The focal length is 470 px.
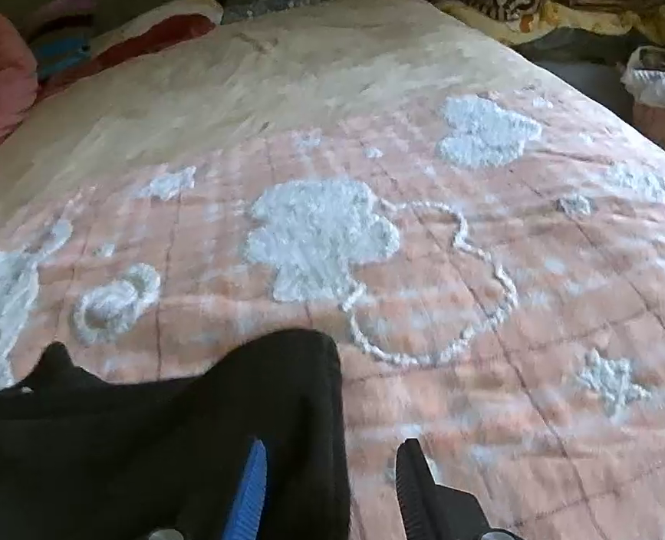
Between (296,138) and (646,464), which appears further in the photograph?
(296,138)

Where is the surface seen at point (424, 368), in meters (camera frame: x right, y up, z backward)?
(0.038, -0.040, -0.190)

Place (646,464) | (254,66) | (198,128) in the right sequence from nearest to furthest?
(646,464) → (198,128) → (254,66)

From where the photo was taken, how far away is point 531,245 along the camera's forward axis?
242 mm

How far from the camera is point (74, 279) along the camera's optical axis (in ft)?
0.998

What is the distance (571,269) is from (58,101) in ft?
4.335

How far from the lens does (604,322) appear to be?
7.49 inches

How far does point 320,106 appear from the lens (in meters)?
0.504

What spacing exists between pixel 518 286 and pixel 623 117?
4.134 ft

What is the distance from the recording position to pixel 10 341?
262 millimetres

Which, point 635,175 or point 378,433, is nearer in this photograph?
point 378,433

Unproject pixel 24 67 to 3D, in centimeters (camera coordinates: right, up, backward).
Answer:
(-99.5, 70.7, -120.7)

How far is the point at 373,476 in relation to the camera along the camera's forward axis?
0.154 meters

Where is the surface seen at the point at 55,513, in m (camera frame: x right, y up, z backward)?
(-0.109, -0.091, -0.142)

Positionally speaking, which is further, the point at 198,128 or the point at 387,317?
the point at 198,128

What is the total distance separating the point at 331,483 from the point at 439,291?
4.63 inches

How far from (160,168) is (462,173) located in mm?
294

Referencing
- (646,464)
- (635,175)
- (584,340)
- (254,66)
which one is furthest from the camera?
(254,66)

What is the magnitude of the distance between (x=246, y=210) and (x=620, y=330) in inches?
9.84

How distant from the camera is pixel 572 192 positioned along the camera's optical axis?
0.275 meters

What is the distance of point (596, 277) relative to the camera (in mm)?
214

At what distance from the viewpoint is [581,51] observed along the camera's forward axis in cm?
111.6

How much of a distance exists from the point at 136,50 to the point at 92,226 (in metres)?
1.221
